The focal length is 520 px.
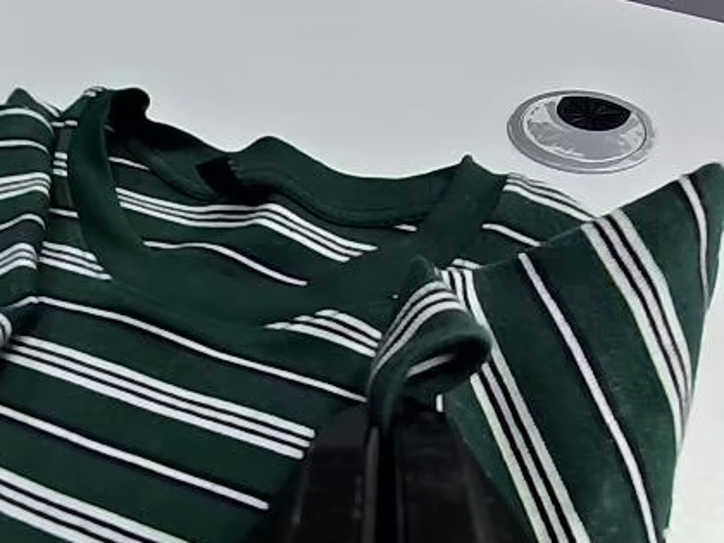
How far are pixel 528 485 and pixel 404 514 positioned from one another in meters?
0.05

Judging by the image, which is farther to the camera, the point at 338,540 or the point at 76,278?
the point at 76,278

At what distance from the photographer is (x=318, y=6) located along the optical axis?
0.33m

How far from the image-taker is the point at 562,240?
12.9 cm

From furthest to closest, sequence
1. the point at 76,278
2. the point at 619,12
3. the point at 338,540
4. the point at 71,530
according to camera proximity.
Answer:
the point at 619,12, the point at 76,278, the point at 71,530, the point at 338,540

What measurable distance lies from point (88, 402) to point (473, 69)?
0.23m

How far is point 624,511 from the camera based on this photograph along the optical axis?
94 mm

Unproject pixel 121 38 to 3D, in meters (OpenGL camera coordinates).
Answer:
(-0.131, 0.126, -0.324)

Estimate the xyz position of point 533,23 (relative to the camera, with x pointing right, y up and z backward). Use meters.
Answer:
(0.091, 0.128, -0.291)

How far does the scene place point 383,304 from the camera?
0.15 metres

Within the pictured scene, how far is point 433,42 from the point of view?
29.2cm

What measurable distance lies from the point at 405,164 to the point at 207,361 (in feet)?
0.40

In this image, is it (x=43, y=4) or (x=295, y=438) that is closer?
(x=295, y=438)

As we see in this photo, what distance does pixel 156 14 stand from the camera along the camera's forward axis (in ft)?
1.12

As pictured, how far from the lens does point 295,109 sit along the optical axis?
263mm

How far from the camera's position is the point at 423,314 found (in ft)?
0.37

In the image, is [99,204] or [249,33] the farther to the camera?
[249,33]

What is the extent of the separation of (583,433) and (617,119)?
0.585ft

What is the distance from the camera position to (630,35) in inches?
10.79

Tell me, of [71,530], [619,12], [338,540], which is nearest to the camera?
[338,540]

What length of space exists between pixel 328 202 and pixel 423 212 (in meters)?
0.03

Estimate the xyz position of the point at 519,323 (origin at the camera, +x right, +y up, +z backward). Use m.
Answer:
(0.036, -0.012, -0.116)

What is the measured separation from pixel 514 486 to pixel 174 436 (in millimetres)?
83
